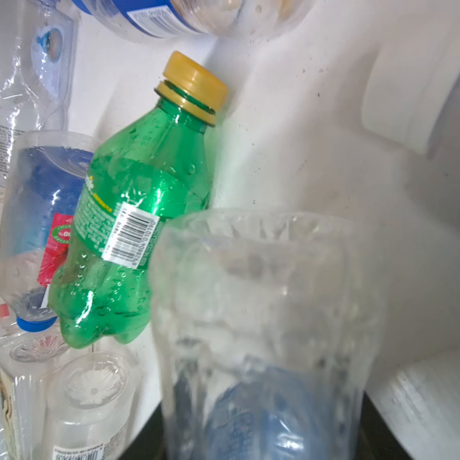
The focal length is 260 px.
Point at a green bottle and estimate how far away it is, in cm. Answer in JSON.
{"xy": [148, 179], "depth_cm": 12.5}
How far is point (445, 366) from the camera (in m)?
0.10
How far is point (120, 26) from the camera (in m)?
0.14
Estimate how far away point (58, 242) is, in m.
0.17
